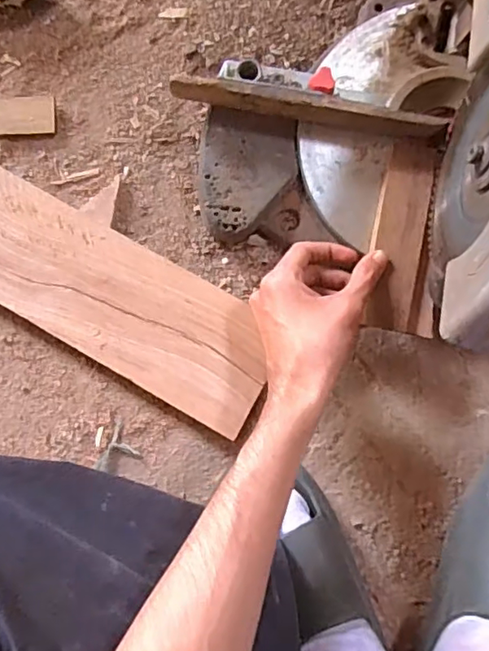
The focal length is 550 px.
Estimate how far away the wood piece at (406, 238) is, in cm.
44.0
